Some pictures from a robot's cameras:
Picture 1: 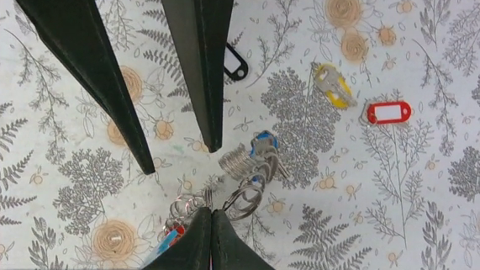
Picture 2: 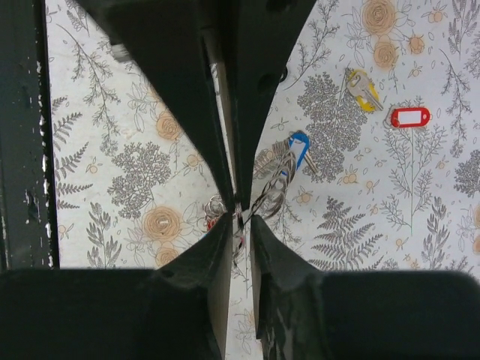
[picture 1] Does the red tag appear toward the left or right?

right

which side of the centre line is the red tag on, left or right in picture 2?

right

